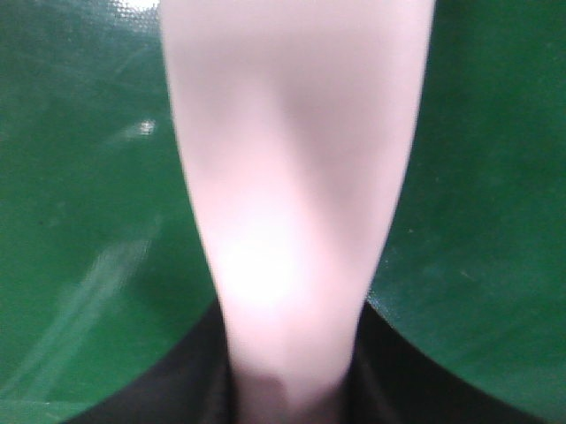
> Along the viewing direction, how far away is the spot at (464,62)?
around 12.4 centimetres
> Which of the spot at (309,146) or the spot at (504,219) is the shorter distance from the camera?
the spot at (309,146)
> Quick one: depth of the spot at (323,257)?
around 8.1 centimetres
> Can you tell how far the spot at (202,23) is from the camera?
around 7.3 centimetres
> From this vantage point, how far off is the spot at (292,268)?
around 8.1 centimetres
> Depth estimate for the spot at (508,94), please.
around 12.7 centimetres
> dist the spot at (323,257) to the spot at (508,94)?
around 8.4 centimetres
